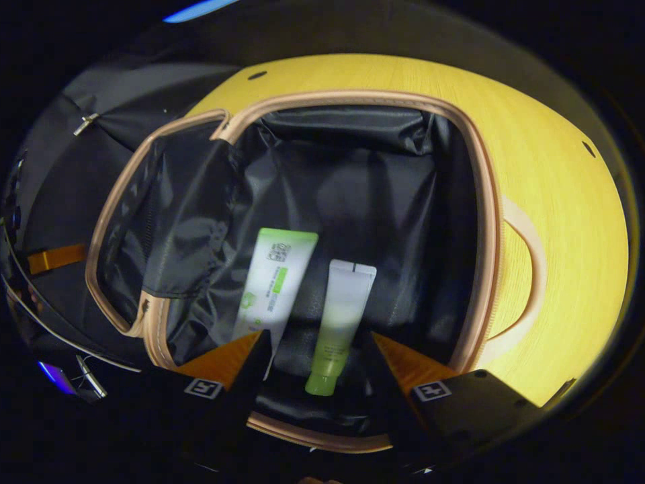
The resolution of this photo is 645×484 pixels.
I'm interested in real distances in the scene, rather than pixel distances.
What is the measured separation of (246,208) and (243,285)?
3.36 inches

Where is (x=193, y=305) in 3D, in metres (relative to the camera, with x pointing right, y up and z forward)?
(-0.116, -0.064, 0.160)

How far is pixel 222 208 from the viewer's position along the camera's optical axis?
0.181 metres

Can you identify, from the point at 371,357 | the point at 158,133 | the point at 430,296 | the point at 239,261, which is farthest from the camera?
the point at 158,133

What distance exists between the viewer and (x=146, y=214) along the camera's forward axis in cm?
20.3

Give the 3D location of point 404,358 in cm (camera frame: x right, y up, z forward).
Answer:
(4.3, -6.8, 9.0)

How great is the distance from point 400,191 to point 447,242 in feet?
0.212

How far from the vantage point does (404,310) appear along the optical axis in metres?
0.142

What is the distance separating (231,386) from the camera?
64 mm

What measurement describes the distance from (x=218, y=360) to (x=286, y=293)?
0.086 meters

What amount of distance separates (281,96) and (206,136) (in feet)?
0.313

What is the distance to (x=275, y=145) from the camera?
21.1 cm

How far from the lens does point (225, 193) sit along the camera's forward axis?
180 millimetres

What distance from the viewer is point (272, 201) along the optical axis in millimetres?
200

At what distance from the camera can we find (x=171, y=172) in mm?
187

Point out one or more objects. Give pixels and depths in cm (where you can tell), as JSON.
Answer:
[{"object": "open suitcase", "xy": [484, 221], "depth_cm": 9.8}, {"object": "green-capped tube", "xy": [342, 325]}, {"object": "white tube", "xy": [275, 286], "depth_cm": 16.8}]

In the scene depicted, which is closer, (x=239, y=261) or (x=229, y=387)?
(x=229, y=387)

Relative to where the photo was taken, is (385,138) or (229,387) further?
(385,138)
